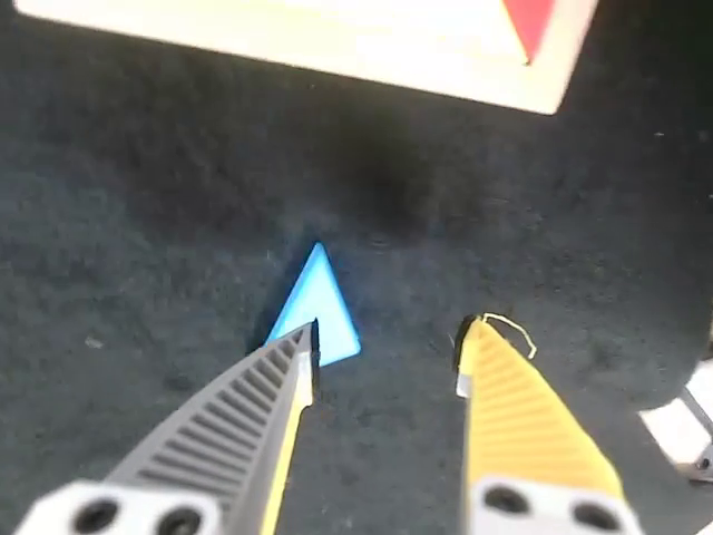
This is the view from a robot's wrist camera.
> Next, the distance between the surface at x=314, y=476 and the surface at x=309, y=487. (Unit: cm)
0.5cm
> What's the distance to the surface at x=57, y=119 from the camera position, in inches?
4.7in
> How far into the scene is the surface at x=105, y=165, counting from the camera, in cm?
12.4cm
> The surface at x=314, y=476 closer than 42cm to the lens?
yes
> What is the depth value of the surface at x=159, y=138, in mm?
123mm
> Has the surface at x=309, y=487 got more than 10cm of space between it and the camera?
yes
